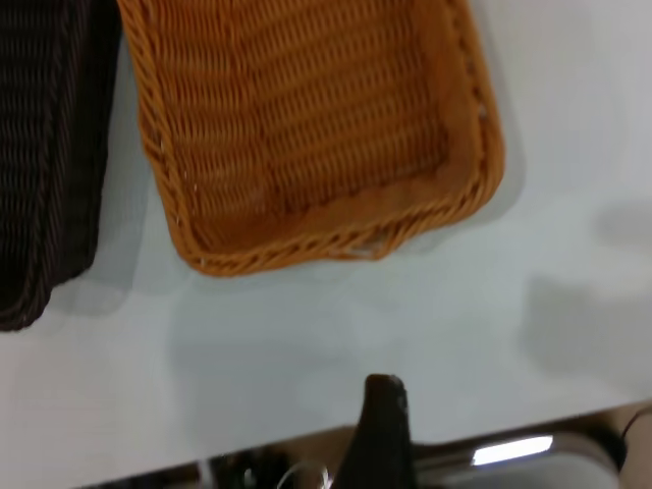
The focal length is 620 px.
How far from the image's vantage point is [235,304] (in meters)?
0.458

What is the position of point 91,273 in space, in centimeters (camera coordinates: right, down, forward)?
(-18.6, 1.9, 50.5)

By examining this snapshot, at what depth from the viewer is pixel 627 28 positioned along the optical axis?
0.365 metres

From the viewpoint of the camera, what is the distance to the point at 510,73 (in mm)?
388

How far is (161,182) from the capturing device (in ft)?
1.254

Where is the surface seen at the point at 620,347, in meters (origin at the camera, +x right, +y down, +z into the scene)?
(0.176, 0.057, 0.367)

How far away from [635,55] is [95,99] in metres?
0.363

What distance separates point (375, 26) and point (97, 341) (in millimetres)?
324

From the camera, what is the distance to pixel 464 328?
39.8cm

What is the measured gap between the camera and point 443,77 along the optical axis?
0.359 meters

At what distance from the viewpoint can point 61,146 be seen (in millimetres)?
425

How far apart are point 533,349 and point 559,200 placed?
93 mm

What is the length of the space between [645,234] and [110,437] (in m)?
0.415

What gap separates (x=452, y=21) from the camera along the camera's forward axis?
0.318m
